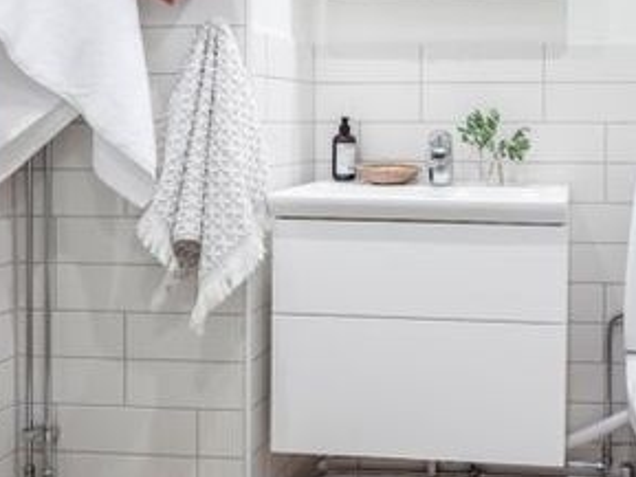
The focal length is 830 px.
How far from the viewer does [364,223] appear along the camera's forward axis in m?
1.87

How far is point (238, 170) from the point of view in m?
1.85

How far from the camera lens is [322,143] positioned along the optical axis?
2327 millimetres

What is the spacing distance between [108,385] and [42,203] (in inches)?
17.3

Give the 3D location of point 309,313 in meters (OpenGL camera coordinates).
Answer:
(-0.01, -0.16, -1.93)

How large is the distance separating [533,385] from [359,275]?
451 millimetres

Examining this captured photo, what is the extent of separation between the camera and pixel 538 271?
1745 millimetres

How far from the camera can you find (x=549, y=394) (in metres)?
1.77

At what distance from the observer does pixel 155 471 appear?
2066 millimetres

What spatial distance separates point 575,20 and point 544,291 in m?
0.80

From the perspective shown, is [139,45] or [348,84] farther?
[348,84]

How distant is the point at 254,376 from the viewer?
2007mm

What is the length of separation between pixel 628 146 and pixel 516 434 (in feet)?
2.68

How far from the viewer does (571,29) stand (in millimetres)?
2103

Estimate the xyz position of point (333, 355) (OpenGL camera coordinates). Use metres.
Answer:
(0.04, -0.26, -1.92)

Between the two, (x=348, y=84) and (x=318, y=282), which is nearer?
(x=318, y=282)

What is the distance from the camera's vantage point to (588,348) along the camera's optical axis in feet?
7.09

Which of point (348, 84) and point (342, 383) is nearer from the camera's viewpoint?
point (342, 383)

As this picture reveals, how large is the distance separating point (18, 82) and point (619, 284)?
148 cm

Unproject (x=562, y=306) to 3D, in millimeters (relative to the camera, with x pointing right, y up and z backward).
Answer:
(523, -149, -1738)

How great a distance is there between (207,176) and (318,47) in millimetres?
641
